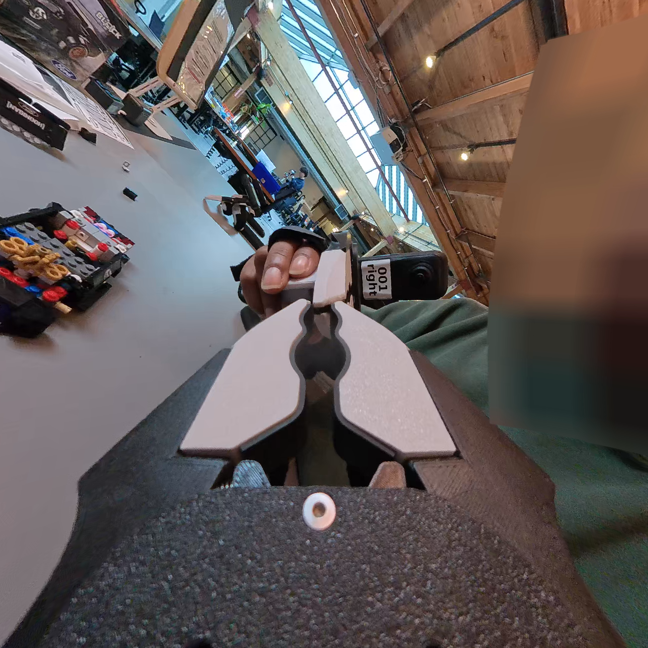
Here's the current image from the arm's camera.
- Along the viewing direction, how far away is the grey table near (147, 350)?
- 238 millimeters
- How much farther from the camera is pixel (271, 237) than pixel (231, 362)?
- 113 millimeters
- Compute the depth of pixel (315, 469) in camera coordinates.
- 282 millimeters
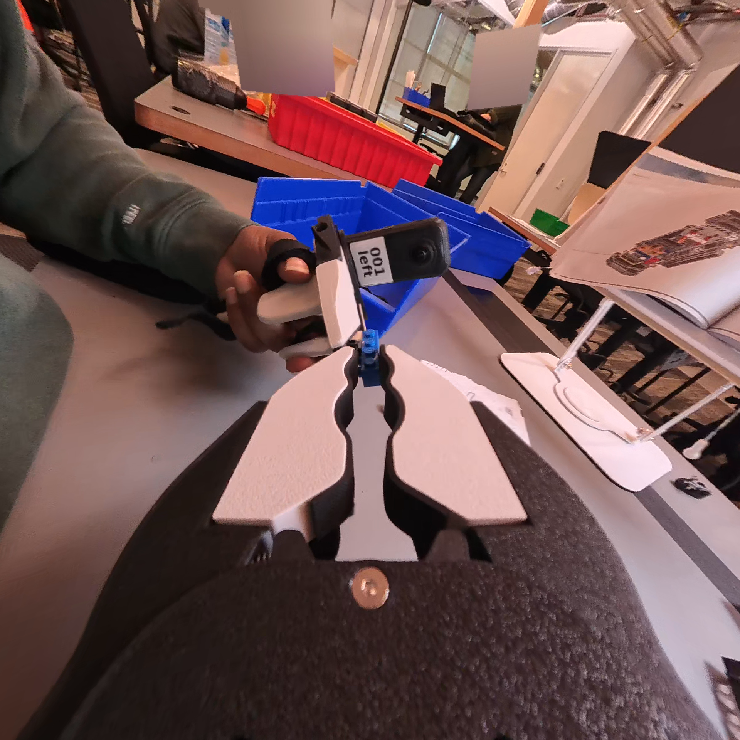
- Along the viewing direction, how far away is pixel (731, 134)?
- 317 millimeters
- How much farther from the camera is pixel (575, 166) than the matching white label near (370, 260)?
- 4087 millimeters
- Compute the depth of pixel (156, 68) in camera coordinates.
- 2174 millimeters
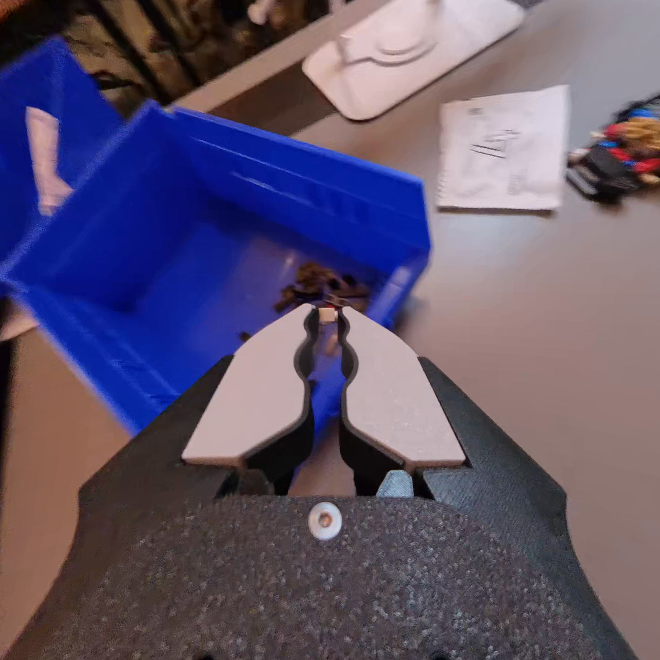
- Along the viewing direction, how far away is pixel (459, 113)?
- 291 millimeters
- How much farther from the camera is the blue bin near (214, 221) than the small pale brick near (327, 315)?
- 191 millimeters
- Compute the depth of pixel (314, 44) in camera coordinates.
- 397 millimeters
